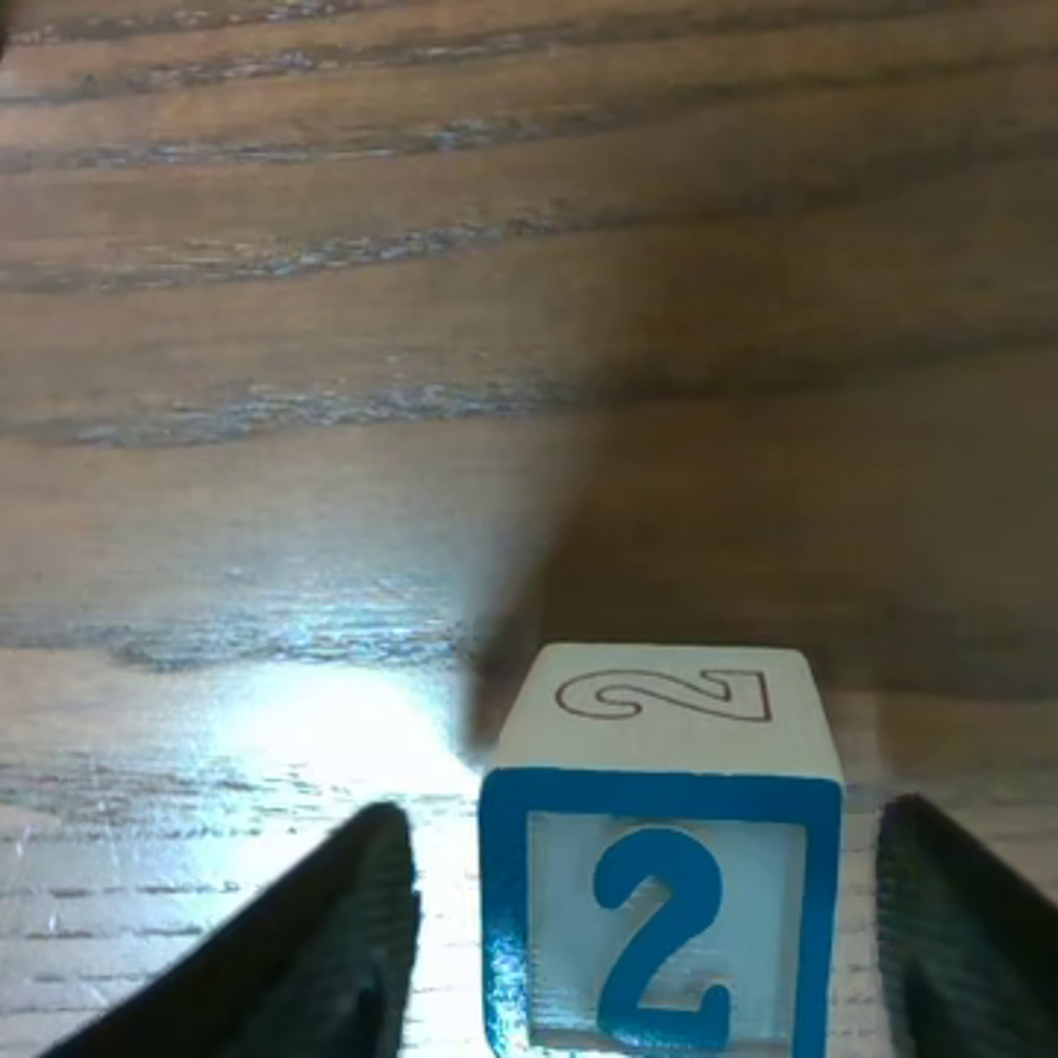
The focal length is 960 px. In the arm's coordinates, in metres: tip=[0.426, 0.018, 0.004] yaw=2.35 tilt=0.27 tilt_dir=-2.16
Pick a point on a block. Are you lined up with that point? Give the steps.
Block: at (662, 783)
Spot straight below the gripper: (629, 874)
Error right in the image ≈ 0.004 m
Error up in the image ≈ 0.017 m
Image right, in the arm's axes = (cos(yaw), sin(yaw)) = (cos(2.35), sin(2.35)) = (-0.703, 0.711)
Image up, in the arm's axes = (-sin(yaw), cos(yaw)) = (-0.711, -0.703)
Move = error right · image right + error up · image up = 0.004 · (-0.703, 0.711) + 0.017 · (-0.711, -0.703) = (-0.015, -0.009) m
Target = tip + move = (0.426, 0.018) + (-0.015, -0.009) = (0.411, 0.009) m
Length of the move = √((-0.015)² + (-0.009)²) = 0.017 m
Lined up (within 0.02 m)? 0.017 < 0.02, so yes
